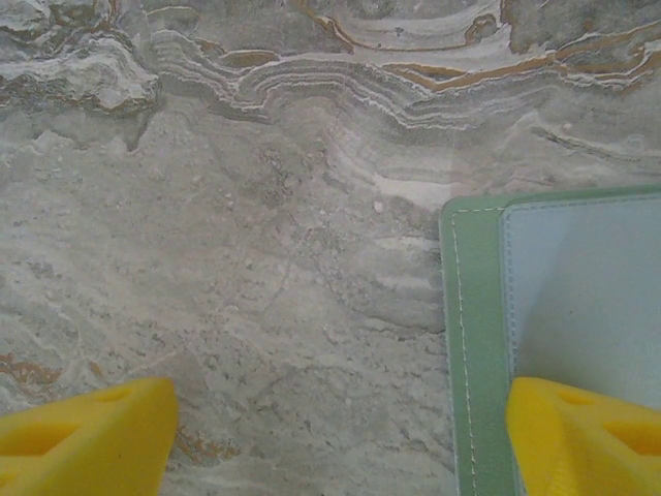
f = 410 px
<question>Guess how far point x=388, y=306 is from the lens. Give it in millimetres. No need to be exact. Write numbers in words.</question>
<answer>one hundred four millimetres</answer>
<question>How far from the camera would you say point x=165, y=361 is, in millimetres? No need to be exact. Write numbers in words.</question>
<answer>one hundred eight millimetres</answer>
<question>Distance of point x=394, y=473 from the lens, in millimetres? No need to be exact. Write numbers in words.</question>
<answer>ninety-nine millimetres</answer>
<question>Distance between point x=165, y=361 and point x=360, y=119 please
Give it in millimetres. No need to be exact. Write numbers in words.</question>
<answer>eighty-four millimetres</answer>
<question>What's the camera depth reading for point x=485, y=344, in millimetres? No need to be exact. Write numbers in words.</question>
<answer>ninety-nine millimetres</answer>
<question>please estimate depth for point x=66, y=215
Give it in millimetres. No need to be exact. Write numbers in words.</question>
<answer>one hundred sixteen millimetres</answer>
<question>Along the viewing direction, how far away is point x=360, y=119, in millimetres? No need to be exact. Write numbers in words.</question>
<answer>one hundred ten millimetres</answer>
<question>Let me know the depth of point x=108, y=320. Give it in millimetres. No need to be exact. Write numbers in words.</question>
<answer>one hundred eleven millimetres</answer>
